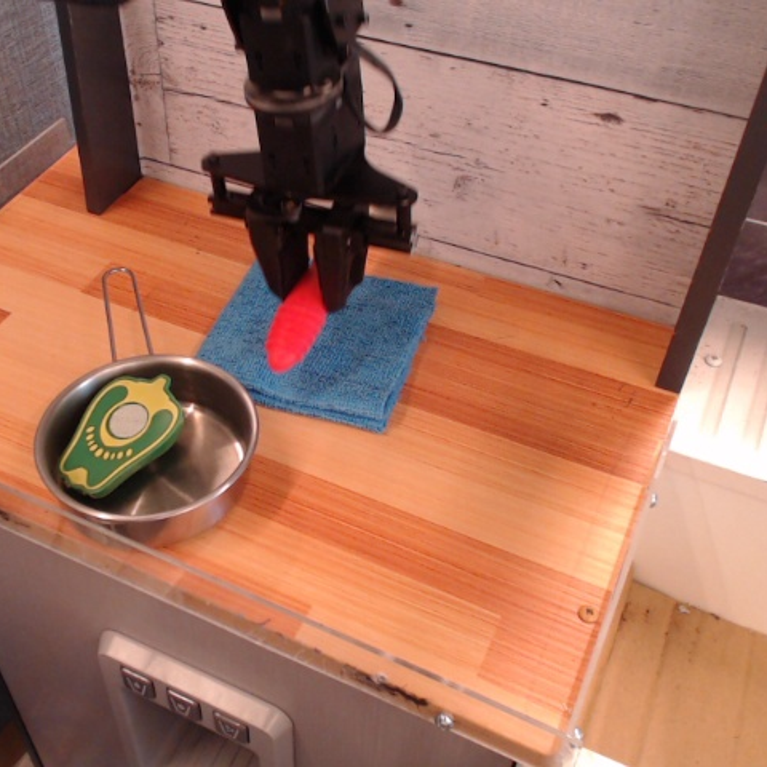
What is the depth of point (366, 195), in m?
0.408
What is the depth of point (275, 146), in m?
0.405
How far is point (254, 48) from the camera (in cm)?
37.6
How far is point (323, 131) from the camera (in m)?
0.398
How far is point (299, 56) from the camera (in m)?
0.371
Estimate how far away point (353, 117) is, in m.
0.421
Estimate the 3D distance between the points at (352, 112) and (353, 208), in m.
0.041
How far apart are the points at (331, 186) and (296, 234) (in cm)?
4.8
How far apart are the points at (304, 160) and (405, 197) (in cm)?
4.4
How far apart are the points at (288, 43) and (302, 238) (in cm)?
11.4
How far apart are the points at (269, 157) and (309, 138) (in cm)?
2.4
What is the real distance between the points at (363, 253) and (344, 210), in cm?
3.5
